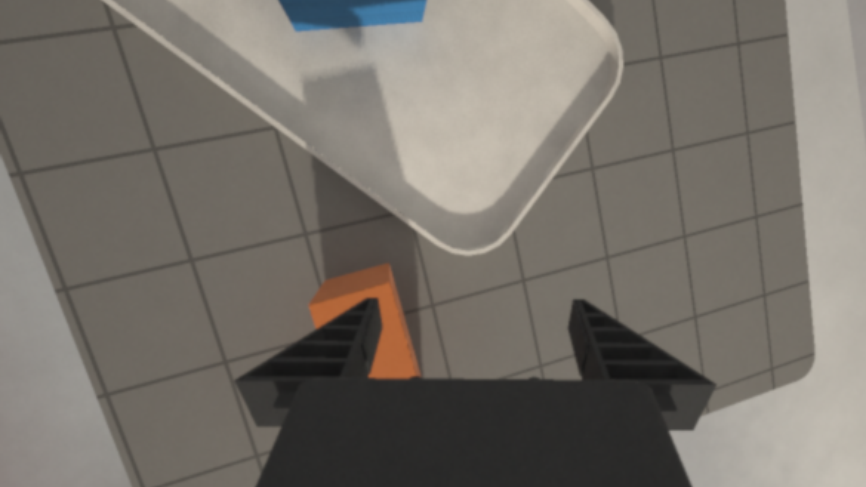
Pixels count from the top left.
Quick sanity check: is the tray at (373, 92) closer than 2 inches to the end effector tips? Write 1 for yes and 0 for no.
0
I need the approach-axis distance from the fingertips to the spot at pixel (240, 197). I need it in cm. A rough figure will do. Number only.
6
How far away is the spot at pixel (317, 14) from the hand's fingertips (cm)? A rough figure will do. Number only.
16
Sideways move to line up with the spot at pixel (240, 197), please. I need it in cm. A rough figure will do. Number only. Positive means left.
12
